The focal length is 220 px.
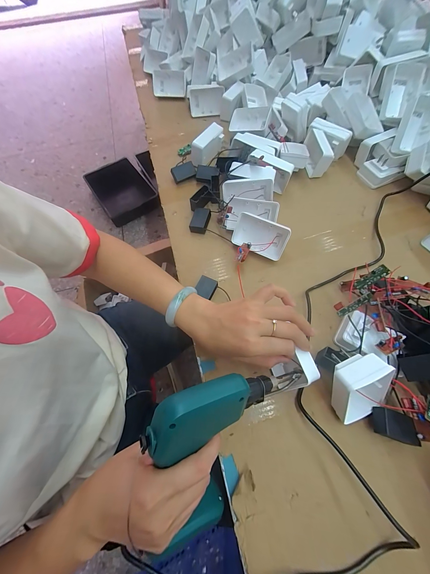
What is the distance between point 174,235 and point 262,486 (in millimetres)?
390

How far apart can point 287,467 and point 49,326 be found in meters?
0.305

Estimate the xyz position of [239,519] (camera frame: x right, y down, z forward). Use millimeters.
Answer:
(27, 254, 241)

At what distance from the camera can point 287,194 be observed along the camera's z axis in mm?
458

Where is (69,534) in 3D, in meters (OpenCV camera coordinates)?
(-0.129, 0.218, 0.194)

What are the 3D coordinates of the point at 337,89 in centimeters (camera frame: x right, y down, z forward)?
(26.7, -42.9, 47.8)

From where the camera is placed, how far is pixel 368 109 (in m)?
0.479

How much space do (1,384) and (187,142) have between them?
1.807 feet

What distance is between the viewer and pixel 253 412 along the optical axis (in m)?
0.287

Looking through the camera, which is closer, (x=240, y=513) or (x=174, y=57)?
(x=240, y=513)

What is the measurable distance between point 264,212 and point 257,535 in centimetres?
43.9

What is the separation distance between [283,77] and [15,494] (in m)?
0.900

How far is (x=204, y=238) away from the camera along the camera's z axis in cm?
41.2

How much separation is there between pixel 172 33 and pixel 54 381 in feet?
3.186

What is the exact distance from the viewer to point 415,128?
1.430ft

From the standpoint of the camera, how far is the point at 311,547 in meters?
0.230

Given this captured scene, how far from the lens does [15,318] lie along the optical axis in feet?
0.616

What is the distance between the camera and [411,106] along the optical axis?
42.9 centimetres

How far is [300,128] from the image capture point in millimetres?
493

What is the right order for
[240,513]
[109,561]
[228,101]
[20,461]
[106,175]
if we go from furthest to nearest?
[106,175] > [109,561] > [228,101] > [240,513] > [20,461]

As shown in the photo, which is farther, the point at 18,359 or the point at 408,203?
the point at 408,203

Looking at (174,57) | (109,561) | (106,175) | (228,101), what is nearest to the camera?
(228,101)

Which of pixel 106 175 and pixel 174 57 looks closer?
pixel 174 57
